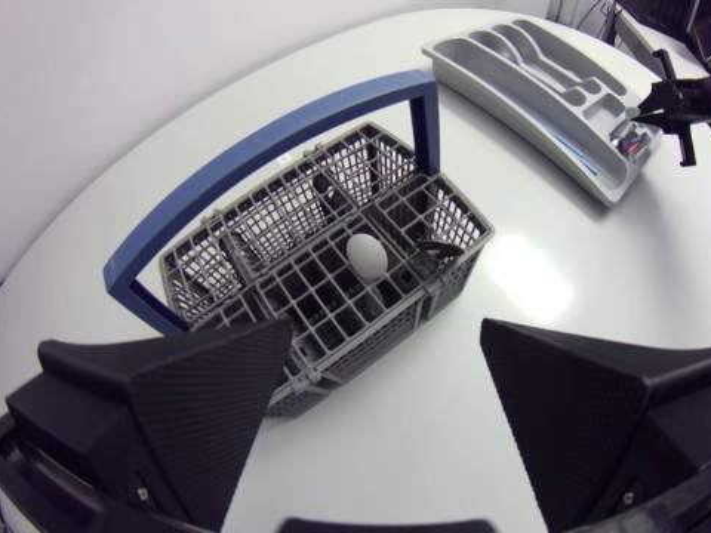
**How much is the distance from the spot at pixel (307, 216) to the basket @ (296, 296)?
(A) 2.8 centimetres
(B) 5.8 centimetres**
B

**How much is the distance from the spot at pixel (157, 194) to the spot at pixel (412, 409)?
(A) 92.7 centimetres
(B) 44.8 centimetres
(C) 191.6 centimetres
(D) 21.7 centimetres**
B

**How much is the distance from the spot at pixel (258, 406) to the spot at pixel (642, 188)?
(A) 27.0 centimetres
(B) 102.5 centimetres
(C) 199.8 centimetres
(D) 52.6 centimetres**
D

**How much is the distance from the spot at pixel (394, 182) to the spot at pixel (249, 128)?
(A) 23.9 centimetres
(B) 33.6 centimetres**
B

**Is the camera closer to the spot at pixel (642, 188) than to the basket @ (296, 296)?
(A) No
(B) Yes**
A

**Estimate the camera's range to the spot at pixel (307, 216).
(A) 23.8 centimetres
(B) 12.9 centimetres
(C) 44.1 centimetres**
A

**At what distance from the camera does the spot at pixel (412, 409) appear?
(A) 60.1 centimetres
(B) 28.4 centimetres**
B

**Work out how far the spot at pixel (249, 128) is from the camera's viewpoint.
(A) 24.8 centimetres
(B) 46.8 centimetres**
B

